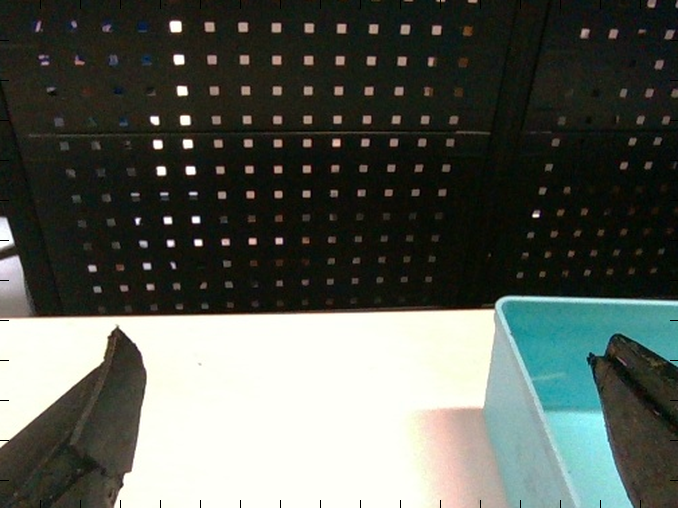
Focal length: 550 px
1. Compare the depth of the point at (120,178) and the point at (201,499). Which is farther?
The point at (120,178)
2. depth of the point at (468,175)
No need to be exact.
75 cm
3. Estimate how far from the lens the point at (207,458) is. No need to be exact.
39 cm
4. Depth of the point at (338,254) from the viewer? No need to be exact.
79 cm
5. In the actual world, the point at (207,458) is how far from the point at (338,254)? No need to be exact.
44 cm
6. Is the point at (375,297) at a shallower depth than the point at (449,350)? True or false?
False
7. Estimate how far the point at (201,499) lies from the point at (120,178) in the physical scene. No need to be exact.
45 cm
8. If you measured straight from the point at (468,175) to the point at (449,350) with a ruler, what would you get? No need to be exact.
33 cm
